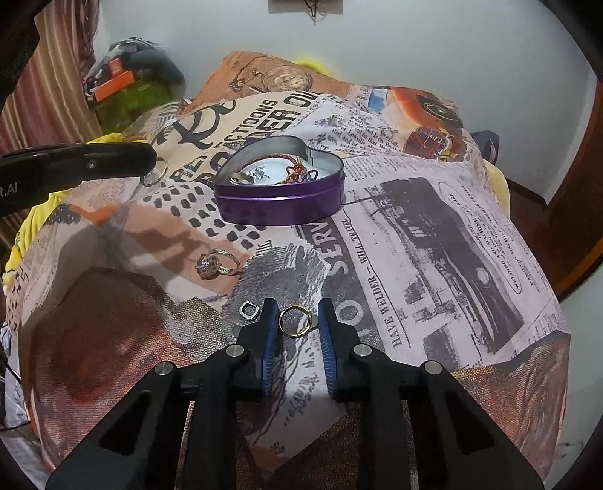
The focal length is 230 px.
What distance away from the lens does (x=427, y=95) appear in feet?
1.63

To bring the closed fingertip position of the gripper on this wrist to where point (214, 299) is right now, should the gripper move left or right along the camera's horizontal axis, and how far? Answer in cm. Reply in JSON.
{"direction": "left", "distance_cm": 4.9}

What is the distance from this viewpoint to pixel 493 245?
0.477 ft

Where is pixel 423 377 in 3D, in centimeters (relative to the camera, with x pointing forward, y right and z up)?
(6.1, 4.4, -4.3)

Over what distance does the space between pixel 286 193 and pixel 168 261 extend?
96mm

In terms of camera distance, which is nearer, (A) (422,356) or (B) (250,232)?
(A) (422,356)

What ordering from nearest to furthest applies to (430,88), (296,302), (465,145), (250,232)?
1. (296,302)
2. (250,232)
3. (465,145)
4. (430,88)

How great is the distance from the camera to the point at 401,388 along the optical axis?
62mm

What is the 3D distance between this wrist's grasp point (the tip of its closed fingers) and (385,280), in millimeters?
57

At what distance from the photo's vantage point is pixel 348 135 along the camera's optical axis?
0.855 ft

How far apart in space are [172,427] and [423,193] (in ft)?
0.77

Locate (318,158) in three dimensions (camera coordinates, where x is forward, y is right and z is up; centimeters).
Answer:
(18.6, 2.1, 7.7)

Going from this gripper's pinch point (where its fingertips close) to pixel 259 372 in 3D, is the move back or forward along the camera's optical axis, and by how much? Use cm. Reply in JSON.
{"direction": "back", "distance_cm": 5.9}

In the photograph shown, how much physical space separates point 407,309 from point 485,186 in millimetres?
320

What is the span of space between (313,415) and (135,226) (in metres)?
0.17

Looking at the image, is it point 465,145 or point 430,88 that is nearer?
point 465,145

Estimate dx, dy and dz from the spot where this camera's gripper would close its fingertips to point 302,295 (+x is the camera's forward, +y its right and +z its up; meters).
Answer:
(0.002, 0.004, 0.010)

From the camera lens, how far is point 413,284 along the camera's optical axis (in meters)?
0.13

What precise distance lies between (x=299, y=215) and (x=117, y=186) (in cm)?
17.9

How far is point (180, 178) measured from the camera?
21.3cm

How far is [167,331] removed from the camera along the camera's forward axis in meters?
0.12

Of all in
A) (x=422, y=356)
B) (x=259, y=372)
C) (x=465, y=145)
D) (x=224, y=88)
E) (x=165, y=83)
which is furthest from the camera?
(x=165, y=83)

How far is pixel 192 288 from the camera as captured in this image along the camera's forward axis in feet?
0.45

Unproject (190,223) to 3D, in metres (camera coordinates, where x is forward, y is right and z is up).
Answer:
(0.175, -0.083, 0.021)

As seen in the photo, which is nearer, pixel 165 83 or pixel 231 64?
pixel 231 64

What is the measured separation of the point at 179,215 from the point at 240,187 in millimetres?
61

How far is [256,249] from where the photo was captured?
15.6cm
